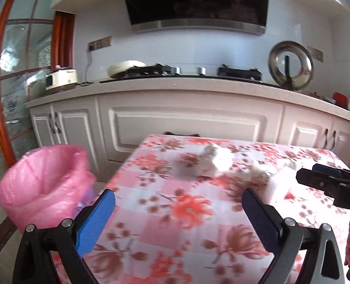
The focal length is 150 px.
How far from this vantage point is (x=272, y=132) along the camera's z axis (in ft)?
1.60

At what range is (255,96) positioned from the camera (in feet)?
1.48

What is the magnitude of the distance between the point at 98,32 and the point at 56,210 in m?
1.40

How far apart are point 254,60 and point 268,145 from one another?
71.6 cm

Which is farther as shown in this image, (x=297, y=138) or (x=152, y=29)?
(x=152, y=29)

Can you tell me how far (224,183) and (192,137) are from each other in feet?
0.84

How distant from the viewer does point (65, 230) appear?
2.23 inches

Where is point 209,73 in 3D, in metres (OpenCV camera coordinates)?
(0.229, -0.471, 0.962)

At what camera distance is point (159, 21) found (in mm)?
776

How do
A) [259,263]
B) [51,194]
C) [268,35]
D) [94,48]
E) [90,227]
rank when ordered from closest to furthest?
[90,227], [259,263], [51,194], [268,35], [94,48]

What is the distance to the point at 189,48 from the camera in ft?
3.01

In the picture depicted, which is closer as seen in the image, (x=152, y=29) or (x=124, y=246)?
(x=124, y=246)

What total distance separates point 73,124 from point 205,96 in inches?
25.69

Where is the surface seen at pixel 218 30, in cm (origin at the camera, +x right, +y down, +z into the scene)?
(28.9, -76.4, 81.4)

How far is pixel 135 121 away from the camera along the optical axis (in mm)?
591

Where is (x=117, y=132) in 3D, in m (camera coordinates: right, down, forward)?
(-0.246, -0.044, 0.633)

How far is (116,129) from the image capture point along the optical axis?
629mm

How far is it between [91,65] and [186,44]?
0.83m

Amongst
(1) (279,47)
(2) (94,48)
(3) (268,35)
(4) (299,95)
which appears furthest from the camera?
(2) (94,48)

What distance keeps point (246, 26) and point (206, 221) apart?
1.05 meters

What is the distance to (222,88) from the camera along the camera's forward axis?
1.468 feet

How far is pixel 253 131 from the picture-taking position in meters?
0.51
